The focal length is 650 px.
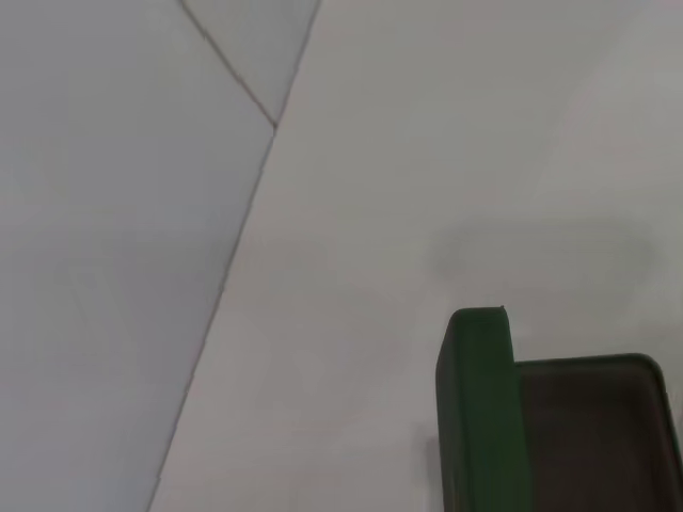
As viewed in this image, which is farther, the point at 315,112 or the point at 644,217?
the point at 315,112

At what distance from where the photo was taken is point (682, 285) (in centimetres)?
29.0

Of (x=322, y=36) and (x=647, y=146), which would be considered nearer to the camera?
(x=647, y=146)

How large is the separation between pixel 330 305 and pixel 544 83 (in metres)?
0.173

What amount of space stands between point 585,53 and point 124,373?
30.7cm

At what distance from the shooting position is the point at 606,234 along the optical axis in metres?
0.315

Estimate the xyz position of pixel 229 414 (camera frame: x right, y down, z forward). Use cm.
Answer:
(-6.0, 8.9, 37.2)

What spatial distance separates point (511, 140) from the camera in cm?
36.0

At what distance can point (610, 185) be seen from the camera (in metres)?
0.322

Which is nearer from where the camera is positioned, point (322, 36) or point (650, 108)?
point (650, 108)

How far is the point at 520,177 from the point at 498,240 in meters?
0.037

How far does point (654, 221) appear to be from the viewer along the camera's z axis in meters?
0.306

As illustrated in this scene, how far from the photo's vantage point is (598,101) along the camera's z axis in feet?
1.134

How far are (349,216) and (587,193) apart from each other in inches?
5.32

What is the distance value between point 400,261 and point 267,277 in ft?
0.290

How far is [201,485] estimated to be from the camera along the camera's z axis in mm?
361

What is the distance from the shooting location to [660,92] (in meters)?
0.332

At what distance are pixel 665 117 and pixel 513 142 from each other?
0.074 m

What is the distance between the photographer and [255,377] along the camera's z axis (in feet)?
1.229

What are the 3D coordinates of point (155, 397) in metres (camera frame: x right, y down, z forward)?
(-0.101, 0.079, 0.371)

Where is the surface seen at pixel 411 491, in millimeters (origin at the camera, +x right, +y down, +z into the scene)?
(36, 109, 305)
